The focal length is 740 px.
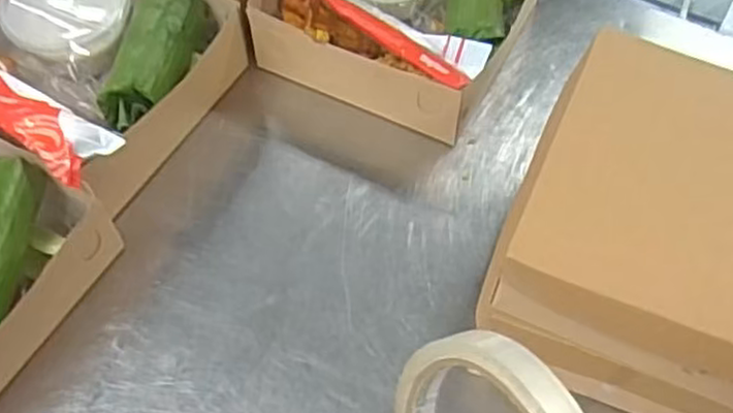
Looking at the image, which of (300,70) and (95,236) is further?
(300,70)

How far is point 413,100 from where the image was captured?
0.611 metres

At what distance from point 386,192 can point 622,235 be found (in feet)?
0.744

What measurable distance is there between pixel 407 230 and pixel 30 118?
0.950 ft

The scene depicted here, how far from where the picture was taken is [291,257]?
579 mm

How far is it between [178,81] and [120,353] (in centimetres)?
21.5

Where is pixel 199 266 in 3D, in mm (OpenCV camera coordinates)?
(-128, 48, 572)

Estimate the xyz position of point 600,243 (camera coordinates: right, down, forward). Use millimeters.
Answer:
(137, 22, 428)

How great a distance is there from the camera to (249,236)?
23.22 inches

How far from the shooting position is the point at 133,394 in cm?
51.8

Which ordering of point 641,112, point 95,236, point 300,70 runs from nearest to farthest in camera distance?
1. point 641,112
2. point 95,236
3. point 300,70

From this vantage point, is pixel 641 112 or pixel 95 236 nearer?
pixel 641 112

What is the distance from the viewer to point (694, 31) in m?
0.728

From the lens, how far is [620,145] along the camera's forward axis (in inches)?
18.53

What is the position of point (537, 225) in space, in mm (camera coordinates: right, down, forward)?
(99, 12, 423)

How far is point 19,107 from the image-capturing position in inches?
21.98

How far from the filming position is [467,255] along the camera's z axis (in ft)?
1.906

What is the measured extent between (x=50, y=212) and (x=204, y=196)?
11.8 cm

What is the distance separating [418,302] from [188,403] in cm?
18.3

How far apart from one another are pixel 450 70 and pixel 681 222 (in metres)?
0.223

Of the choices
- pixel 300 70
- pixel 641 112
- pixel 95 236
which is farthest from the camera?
pixel 300 70

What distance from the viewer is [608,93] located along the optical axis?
1.587 feet
